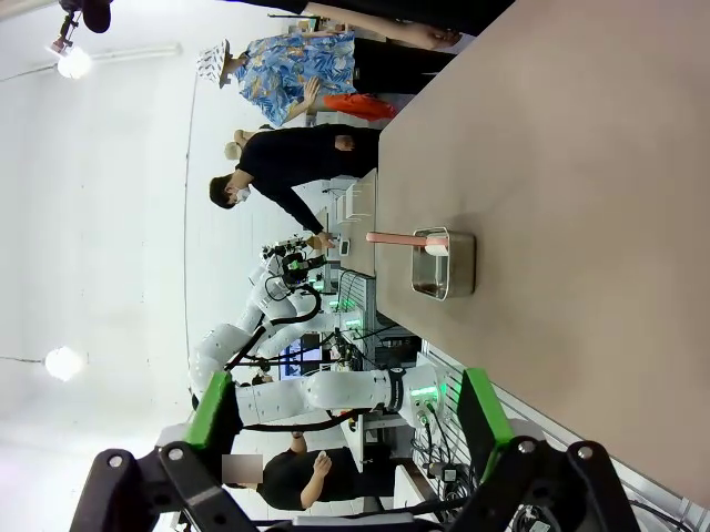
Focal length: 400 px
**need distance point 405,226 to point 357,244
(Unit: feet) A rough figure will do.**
About 5 feet.

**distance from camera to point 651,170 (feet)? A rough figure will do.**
About 1 foot.

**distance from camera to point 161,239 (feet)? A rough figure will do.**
About 14 feet.

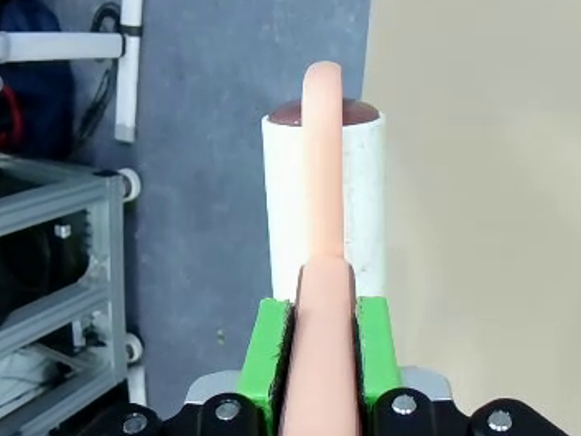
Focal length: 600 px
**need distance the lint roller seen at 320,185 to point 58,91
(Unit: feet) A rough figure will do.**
About 5 feet.

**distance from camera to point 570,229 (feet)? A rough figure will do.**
About 1 foot.

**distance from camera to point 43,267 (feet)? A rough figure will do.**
About 5 feet.

